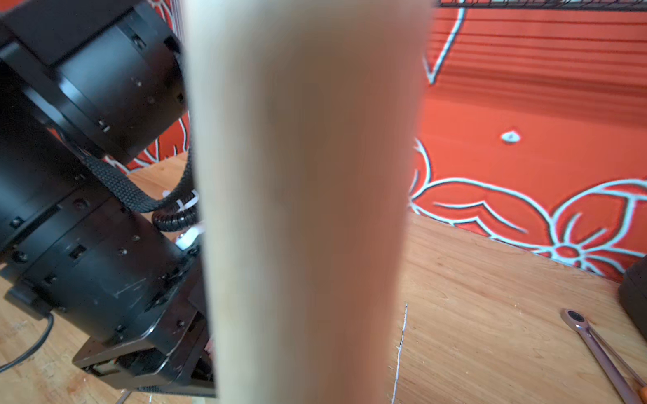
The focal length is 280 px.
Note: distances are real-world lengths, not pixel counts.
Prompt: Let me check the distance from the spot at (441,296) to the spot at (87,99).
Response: 36.0 centimeters.

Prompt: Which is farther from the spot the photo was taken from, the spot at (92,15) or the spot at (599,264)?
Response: The spot at (599,264).

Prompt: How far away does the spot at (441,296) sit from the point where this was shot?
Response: 33.9 centimeters.

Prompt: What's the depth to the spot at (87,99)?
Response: 9.8 centimeters.

